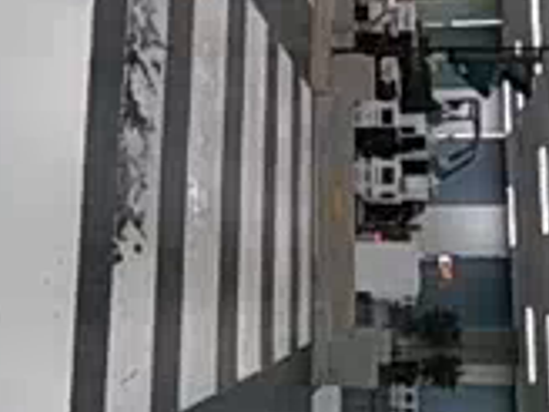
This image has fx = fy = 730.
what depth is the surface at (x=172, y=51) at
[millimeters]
3052 millimeters
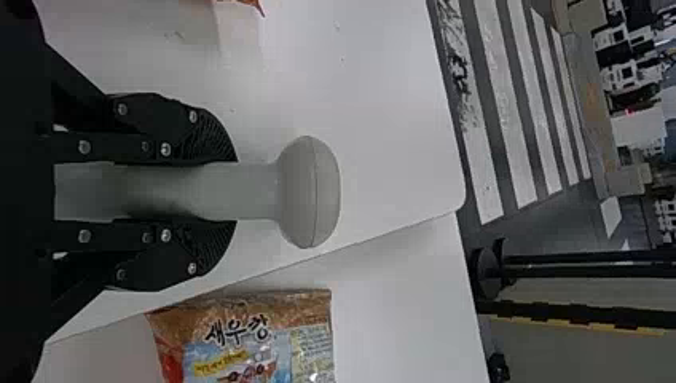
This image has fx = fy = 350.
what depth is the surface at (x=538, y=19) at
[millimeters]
4379 millimeters
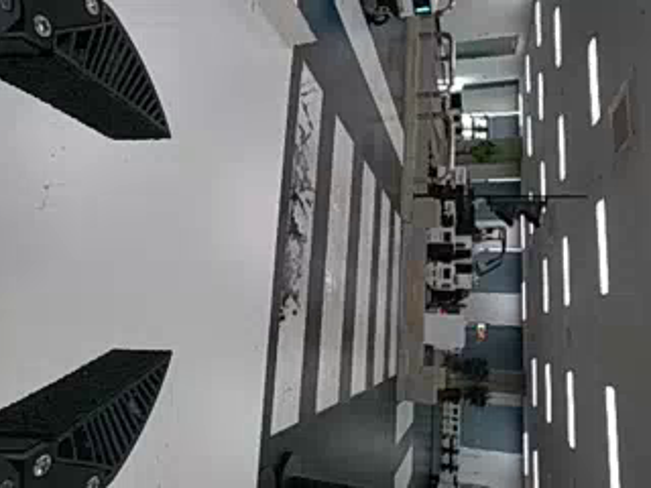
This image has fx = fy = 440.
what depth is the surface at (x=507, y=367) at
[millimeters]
13840 millimeters
